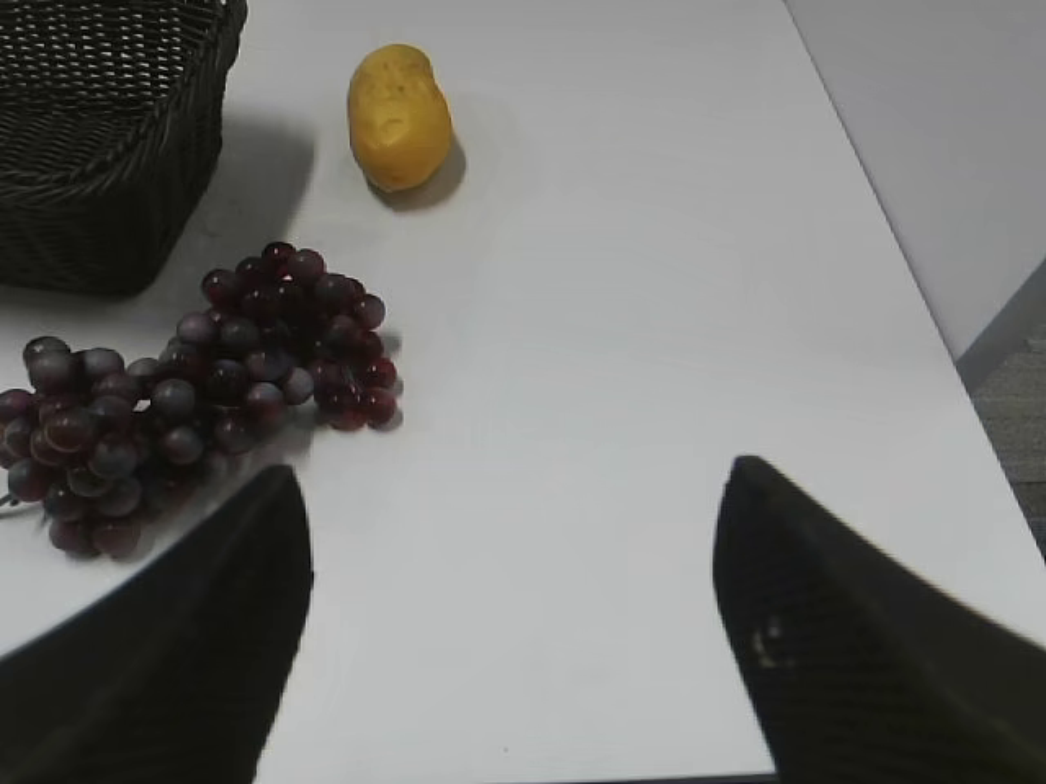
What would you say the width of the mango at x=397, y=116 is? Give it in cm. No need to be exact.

That'd be about 6 cm.

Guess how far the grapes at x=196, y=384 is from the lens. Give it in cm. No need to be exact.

The depth is 31 cm.

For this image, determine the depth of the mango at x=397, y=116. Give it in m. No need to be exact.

0.44 m.

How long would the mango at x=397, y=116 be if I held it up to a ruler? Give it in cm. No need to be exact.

Roughly 9 cm at its longest.

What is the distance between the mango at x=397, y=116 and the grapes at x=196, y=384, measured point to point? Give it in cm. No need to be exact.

That's roughly 20 cm.

